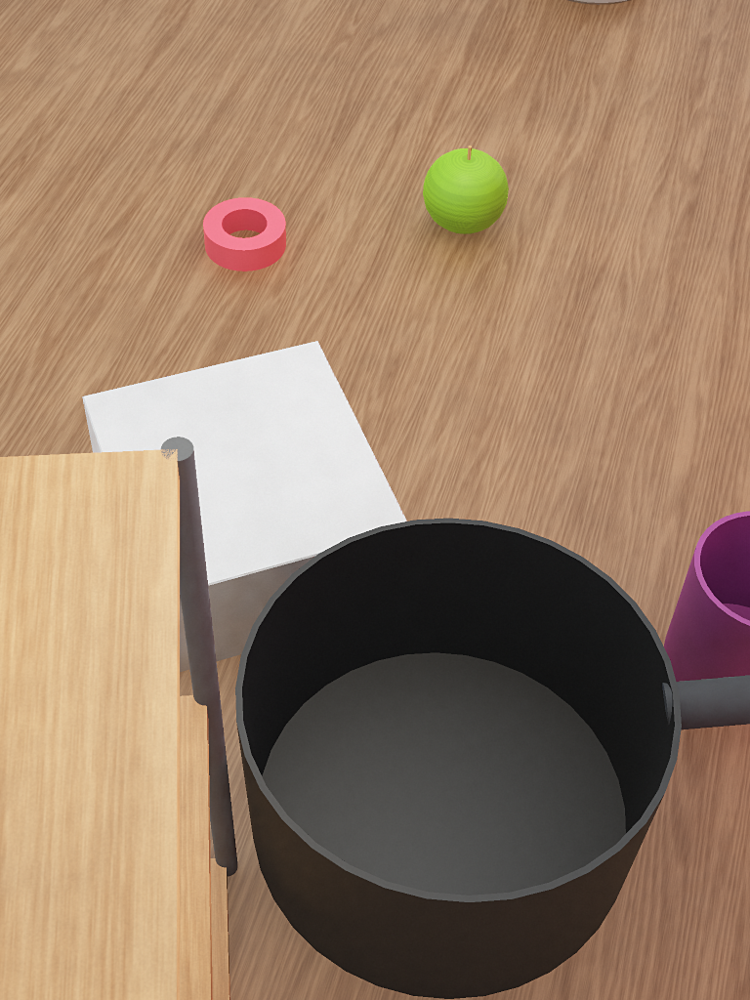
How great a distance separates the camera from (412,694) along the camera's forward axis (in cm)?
75.3

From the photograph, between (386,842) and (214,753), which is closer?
(214,753)

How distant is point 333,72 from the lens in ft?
3.73

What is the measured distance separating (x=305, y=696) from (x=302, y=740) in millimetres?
24

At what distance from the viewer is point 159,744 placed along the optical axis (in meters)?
0.38

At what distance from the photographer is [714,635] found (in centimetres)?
71.2

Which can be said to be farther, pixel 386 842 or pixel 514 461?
pixel 514 461

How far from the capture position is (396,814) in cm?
70.7

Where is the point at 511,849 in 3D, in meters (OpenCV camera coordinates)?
(0.068, 0.175, 0.697)

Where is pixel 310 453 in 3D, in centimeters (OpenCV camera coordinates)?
(-3.6, -2.6, 77.1)

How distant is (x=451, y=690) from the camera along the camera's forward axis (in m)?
0.76

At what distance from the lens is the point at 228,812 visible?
0.64 metres

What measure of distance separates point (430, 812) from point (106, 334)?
0.41 metres

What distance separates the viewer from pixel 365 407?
2.935ft

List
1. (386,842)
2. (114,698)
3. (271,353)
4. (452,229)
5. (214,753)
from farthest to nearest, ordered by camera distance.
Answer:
(452,229) → (271,353) → (386,842) → (214,753) → (114,698)

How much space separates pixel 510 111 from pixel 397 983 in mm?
713

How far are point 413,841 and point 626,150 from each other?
61.0 cm
